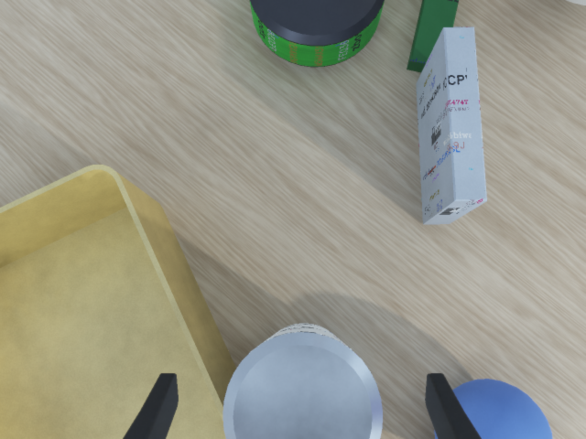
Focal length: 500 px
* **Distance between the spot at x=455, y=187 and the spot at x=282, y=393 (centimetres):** 13.5 centimetres
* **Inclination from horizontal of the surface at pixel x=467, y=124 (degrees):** 0 degrees
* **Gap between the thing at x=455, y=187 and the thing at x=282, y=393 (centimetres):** 8.6 centimetres
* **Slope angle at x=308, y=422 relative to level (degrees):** 0 degrees
